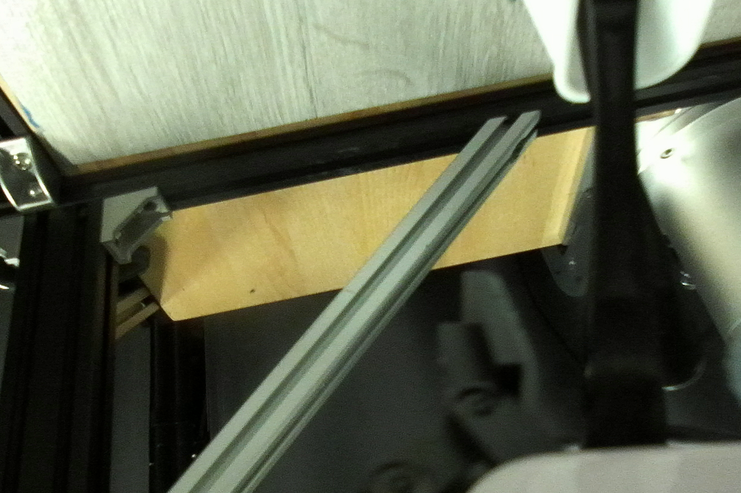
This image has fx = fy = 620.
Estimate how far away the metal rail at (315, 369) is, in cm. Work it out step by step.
True size ~ 2.6 cm
Edge pixels: (291, 348), (336, 387)
Size in the image = sqrt((336 - 291)**2 + (387 - 348)**2) = 60 px
Distance from the camera = focal length * true size / size in the image = 620 * 2.6 / 60 = 26.9 cm
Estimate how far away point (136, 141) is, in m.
0.310
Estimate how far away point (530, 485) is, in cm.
8.0
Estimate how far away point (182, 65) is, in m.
0.279
